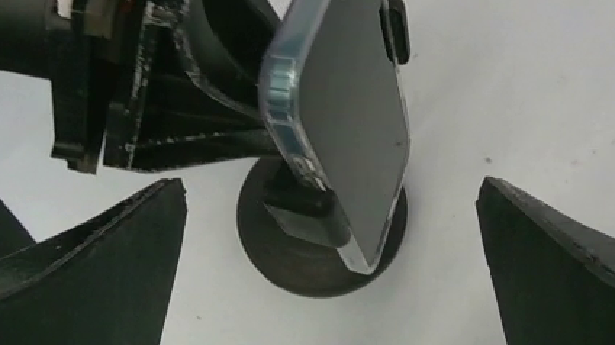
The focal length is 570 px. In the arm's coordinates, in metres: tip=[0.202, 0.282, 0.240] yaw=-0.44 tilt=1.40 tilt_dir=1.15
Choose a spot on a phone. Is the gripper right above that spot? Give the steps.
Phone: pixel (332, 103)
Spot straight below the gripper: (375, 332)
Error right in the picture ≈ -0.001 m
Error up in the picture ≈ 0.040 m
Picture right, in the arm's axes = (cos(yaw), sin(yaw)) = (cos(-0.44), sin(-0.44)) = (0.905, -0.426)
Picture up, in the arm's axes = (-sin(yaw), cos(yaw)) = (0.426, 0.905)
Move = error right × picture right + error up × picture up = -0.001 × (0.905, -0.426) + 0.040 × (0.426, 0.905) = (0.016, 0.037) m
Goal = tip + move = (0.202, 0.282) + (0.016, 0.037) = (0.218, 0.319) m
Distance to move = √(0.016² + 0.037²) = 0.040 m
Lined up (within 0.02 m)? 0.040 ≥ 0.02, so no
